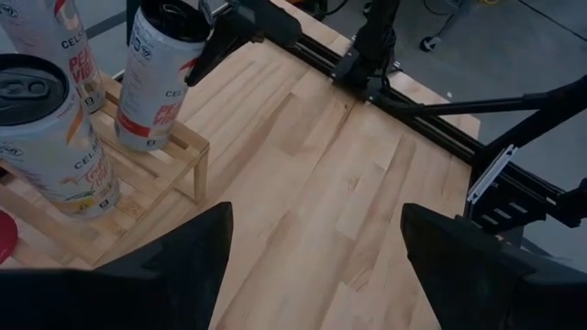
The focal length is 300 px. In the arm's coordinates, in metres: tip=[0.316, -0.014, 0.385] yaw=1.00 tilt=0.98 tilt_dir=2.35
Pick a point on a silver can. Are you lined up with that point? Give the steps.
Silver can: pixel (170, 33)
Spot straight below the gripper: (215, 328)
Gap right in the image ≈ -0.093 m
Gap up in the image ≈ 0.169 m
Image right, in the arm's axes = (cos(yaw), sin(yaw)) = (cos(1.00), sin(1.00)) = (0.540, 0.841)
Image up, in the arm's axes = (-sin(yaw), cos(yaw)) = (-0.841, 0.540)
Move = gap right × image right + gap up × image up = -0.093 × (0.540, 0.841) + 0.169 × (-0.841, 0.540) = (-0.192, 0.013) m
New position = tip + move = (0.316, -0.014) + (-0.192, 0.013) = (0.124, -0.001) m
Distance to move = √((-0.192)² + 0.013²) = 0.192 m
Lined up (within 0.02 m)? 0.192 ≥ 0.02, so no
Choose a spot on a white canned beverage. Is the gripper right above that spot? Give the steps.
White canned beverage: pixel (51, 149)
Spot straight below the gripper: (215, 328)
Gap right in the image ≈ -0.143 m
Gap up in the image ≈ 0.069 m
Image right, in the arm's axes = (cos(yaw), sin(yaw)) = (cos(1.00), sin(1.00)) = (0.540, 0.841)
Image up, in the arm's axes = (-sin(yaw), cos(yaw)) = (-0.841, 0.540)
Move = gap right × image right + gap up × image up = -0.143 × (0.540, 0.841) + 0.069 × (-0.841, 0.540) = (-0.135, -0.083) m
New position = tip + move = (0.316, -0.014) + (-0.135, -0.083) = (0.181, -0.097) m
Distance to move = √((-0.135)² + (-0.083)²) = 0.158 m
Lined up (within 0.02 m)? 0.158 ≥ 0.02, so no
